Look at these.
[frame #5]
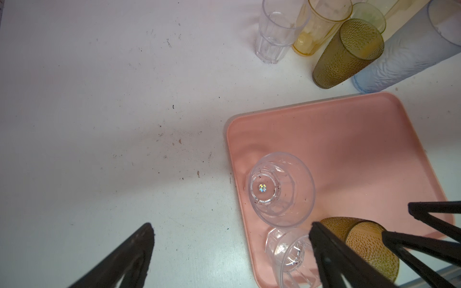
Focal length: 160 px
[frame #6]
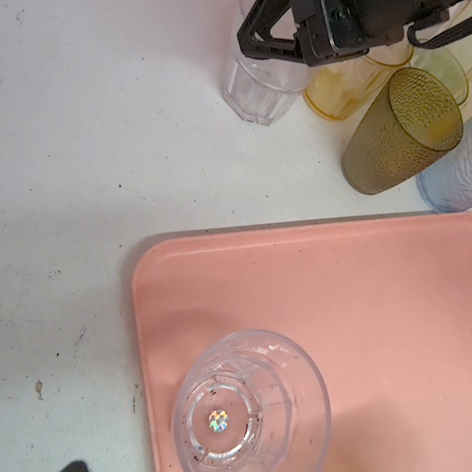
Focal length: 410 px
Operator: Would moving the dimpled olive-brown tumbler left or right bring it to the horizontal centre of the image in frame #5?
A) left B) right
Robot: A
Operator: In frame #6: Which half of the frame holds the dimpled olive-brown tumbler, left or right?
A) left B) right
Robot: B
